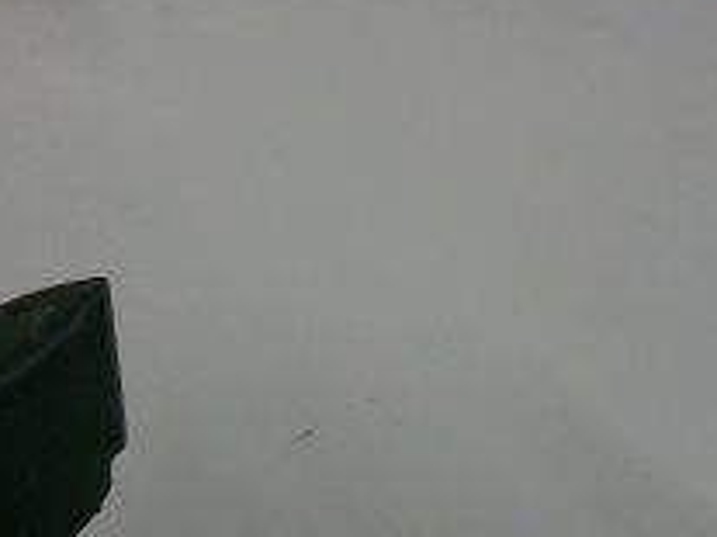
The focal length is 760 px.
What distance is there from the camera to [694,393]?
19.1 centimetres

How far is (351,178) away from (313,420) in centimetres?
9.2

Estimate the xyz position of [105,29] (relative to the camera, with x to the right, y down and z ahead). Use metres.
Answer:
(-0.095, -0.091, 0.291)

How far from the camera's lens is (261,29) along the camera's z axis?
30.3cm

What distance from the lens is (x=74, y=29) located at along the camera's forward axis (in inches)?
11.35

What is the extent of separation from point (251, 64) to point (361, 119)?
0.167 feet

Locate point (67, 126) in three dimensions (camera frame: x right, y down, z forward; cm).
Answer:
(-9.2, -4.5, 24.5)

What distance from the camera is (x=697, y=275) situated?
0.734 ft

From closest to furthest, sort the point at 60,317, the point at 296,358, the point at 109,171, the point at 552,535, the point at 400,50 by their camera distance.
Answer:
the point at 60,317, the point at 552,535, the point at 296,358, the point at 109,171, the point at 400,50

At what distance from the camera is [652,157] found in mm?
267

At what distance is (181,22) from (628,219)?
0.186m

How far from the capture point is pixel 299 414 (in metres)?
0.177

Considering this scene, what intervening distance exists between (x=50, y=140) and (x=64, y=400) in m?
0.185

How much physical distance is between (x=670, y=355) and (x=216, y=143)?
0.501 feet

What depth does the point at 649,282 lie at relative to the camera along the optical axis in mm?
220

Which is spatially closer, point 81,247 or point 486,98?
point 81,247

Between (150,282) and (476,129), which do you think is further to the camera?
(476,129)

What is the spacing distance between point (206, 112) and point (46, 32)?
77mm

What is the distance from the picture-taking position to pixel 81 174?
0.229m

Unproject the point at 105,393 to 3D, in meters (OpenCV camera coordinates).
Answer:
(-0.027, 0.013, 0.083)

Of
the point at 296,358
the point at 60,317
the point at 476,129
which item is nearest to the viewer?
the point at 60,317

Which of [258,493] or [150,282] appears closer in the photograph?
[258,493]

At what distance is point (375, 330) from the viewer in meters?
0.197
